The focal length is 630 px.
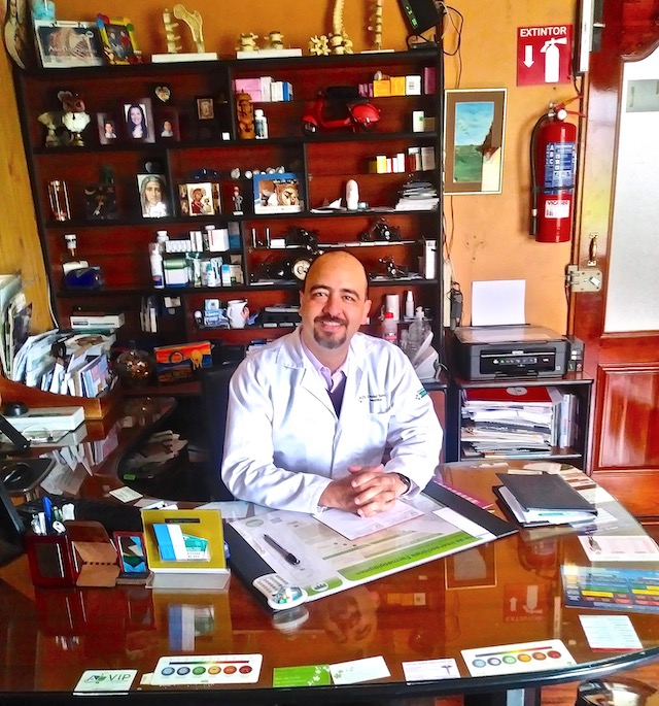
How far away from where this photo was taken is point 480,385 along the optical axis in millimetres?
2770

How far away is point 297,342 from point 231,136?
1.35m

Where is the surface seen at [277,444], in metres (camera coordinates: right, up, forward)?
(-0.15, -0.26, 1.82)

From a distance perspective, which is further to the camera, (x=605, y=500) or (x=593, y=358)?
(x=593, y=358)

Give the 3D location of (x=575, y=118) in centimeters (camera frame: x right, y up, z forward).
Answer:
(113, 108, 291)

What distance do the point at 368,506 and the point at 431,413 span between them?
498 mm

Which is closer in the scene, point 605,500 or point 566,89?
point 605,500

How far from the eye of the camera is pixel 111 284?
3.14 metres

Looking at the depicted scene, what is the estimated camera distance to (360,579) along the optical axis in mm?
1199

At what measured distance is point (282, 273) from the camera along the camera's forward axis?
304 cm

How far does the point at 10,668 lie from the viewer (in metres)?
1.03

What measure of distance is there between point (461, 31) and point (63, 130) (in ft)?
6.16

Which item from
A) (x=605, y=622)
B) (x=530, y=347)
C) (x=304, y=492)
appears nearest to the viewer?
(x=605, y=622)

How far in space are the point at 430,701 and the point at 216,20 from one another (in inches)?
110

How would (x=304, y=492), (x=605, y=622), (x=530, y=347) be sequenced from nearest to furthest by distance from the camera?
1. (x=605, y=622)
2. (x=304, y=492)
3. (x=530, y=347)

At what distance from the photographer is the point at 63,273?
3.07m

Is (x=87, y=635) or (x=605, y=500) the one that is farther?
(x=605, y=500)

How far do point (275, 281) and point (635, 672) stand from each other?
82.7 inches

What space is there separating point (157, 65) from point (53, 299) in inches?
46.6

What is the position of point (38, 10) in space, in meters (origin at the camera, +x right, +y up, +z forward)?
(-1.25, 1.47, 2.71)

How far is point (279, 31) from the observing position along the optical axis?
113 inches

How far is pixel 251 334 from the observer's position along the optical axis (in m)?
3.17

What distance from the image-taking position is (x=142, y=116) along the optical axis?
2.81 metres
